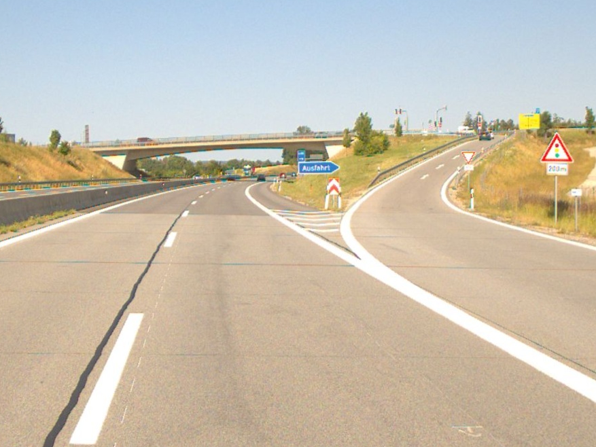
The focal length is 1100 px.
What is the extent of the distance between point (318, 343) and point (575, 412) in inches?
127

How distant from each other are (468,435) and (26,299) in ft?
25.7

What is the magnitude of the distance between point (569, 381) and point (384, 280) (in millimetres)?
8058

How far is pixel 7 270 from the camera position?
17.1 meters

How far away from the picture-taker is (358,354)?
9.65m

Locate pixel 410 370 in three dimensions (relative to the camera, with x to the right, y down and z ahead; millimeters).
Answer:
(895, 1117, 8888)

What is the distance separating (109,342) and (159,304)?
3086mm

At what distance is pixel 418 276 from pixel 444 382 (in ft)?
28.9

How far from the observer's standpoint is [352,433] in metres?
6.69

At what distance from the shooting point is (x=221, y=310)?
488 inches

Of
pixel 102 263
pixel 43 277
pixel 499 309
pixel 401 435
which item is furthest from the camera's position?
pixel 102 263

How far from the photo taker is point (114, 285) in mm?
15071

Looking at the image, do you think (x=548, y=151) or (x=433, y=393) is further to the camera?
(x=548, y=151)

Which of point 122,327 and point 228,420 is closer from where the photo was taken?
point 228,420

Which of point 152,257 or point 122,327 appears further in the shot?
point 152,257

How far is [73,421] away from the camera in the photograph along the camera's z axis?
6869mm

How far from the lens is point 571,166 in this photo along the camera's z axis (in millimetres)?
40778

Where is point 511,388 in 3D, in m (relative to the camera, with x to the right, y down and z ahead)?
(1.57, 1.16, 8.28)

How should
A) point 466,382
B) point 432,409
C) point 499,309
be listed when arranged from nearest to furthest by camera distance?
point 432,409 → point 466,382 → point 499,309

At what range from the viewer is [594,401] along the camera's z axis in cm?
786

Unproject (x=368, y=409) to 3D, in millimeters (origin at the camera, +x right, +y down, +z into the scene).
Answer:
(467, 1181, 7430)

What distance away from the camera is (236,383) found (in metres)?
8.16

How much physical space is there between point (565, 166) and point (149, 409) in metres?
35.6
